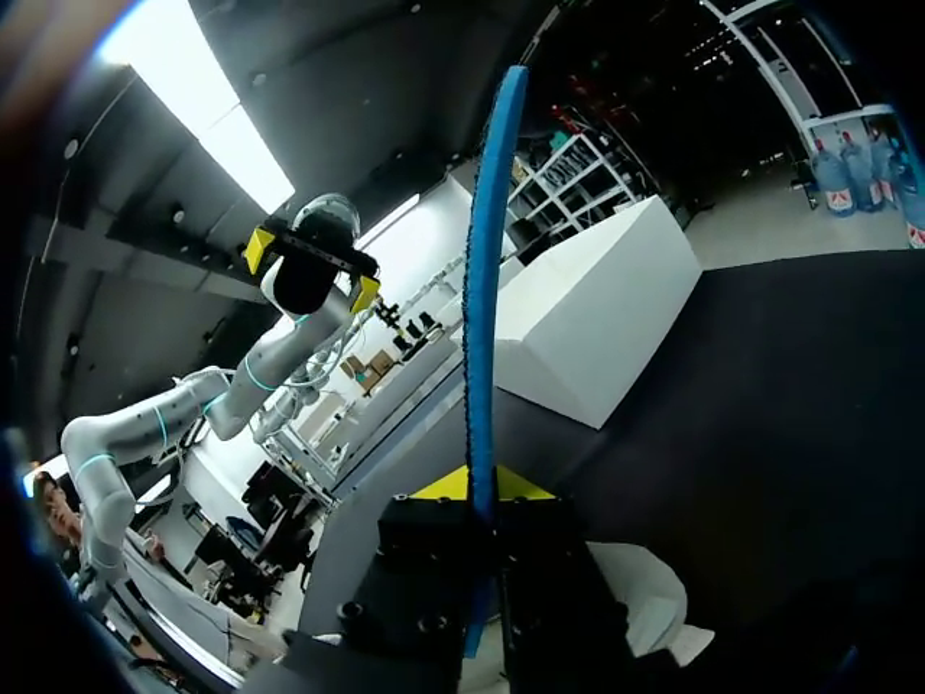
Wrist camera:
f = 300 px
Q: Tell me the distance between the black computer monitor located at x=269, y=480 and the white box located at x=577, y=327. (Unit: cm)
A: 226.4 cm
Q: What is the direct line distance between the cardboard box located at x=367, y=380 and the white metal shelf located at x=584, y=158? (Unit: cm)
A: 401.0 cm
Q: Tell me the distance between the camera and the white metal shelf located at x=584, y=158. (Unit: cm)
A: 262.5 cm
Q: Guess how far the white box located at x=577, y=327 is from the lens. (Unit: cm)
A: 29.4 cm
